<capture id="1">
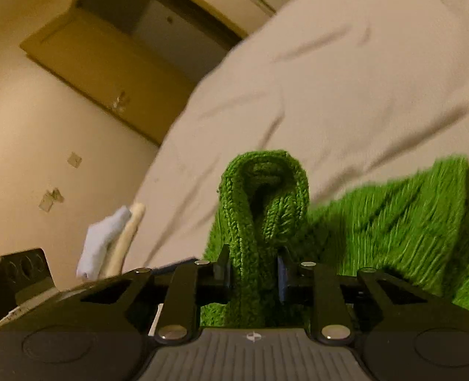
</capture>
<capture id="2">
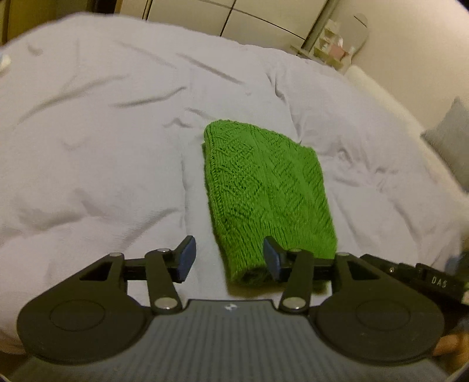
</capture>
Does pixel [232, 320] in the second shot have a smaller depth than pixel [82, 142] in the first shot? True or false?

true

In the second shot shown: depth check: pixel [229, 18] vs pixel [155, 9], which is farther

pixel [229, 18]

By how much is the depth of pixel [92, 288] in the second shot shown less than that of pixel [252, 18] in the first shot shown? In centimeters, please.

176 cm

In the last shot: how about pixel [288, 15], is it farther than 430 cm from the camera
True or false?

false

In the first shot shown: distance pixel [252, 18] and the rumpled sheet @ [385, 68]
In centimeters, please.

195 cm

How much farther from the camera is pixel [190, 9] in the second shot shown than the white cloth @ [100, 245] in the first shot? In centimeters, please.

73 cm

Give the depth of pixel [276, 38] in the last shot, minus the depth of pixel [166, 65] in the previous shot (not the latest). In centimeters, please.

-43 cm

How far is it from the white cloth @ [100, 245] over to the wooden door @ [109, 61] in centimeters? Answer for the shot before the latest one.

182 cm

